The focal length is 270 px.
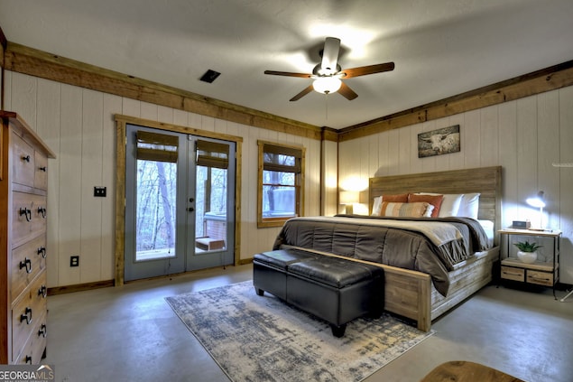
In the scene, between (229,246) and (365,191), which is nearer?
(229,246)

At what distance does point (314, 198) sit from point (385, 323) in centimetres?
344

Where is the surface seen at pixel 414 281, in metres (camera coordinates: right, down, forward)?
(1.04, 0.74, 2.16)

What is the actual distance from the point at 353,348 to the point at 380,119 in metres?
4.18

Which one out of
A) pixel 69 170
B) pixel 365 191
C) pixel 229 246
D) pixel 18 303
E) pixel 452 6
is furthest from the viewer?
pixel 365 191

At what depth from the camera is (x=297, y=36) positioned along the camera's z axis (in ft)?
8.26

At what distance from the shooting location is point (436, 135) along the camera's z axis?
424cm

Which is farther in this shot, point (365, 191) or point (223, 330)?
point (365, 191)

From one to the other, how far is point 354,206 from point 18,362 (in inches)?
192

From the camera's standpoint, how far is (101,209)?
10.6ft

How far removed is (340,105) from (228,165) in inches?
81.2

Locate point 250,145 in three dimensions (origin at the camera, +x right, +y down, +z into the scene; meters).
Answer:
(-0.62, -0.77, 4.56)

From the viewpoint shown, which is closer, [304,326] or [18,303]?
[18,303]

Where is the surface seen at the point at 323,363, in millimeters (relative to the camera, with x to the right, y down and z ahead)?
(236, 1104, 1696)

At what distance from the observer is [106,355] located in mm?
1789

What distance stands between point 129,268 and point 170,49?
2659 mm

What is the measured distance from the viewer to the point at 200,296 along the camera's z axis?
2.89m

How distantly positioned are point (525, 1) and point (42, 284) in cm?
400

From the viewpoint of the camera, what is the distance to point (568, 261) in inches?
121

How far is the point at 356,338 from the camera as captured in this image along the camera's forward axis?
201 centimetres

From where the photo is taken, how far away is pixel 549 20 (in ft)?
7.48

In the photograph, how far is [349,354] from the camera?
180 cm

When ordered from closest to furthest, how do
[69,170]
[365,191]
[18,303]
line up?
[18,303] < [69,170] < [365,191]
